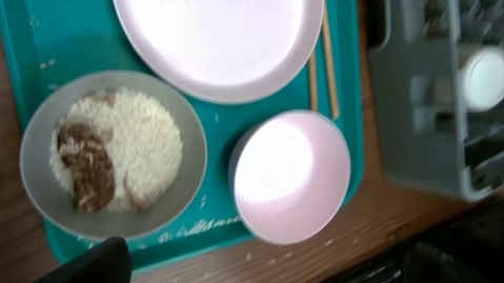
<question>I'm trying to aim at the teal tray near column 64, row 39 — tell me the sideways and up/down shift.
A) left 0.15 m, up 0.03 m B) right 0.15 m, up 0.03 m C) left 0.15 m, down 0.03 m D) right 0.15 m, down 0.03 m</question>
<answer>A</answer>
<question>How far is the teal tray from me, looking through this camera?
A) 0.06 m B) 0.25 m C) 0.03 m D) 0.12 m</question>
<answer>B</answer>
